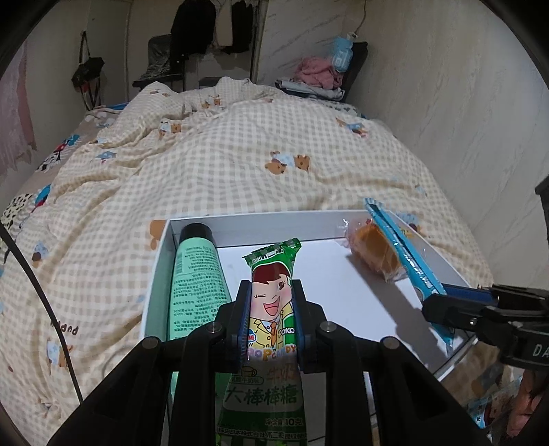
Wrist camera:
In this image, is the green lollipop packet near x=272, y=309 over 4 cm away from the camera? Return a boolean.
true

How do the white tray near x=326, y=266 and the checked quilt near x=240, y=154 compare, which is closer to the camera?
the white tray

Report the depth value at the point at x=154, y=143.
40 cm

Any idea how far the point at x=108, y=344 is from the green lollipop packet near x=272, y=309?
16 cm

Report the point-to-point distance between the white tray near x=326, y=266 and the checked quilt near x=240, y=154.
20 cm

Farther one, the point at x=339, y=133 or the point at x=387, y=325?
the point at x=339, y=133

Please compute the straight-line distance between the point at x=154, y=143 and the point at x=339, y=133.
40 cm

